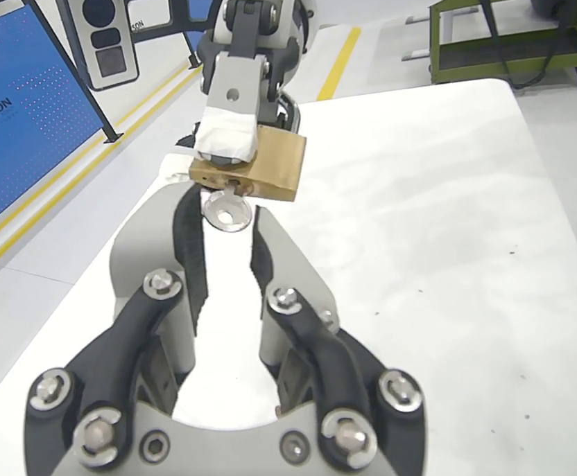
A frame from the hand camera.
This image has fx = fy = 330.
depth to the silver key located at <227, 213> - 127 mm.
Euclidean distance the brass padlock located at <259, 167> to the silver key located at <227, 213> - 22 mm.
Euclidean distance the spot at <74, 140> to the spot at <157, 61> - 1195 mm.
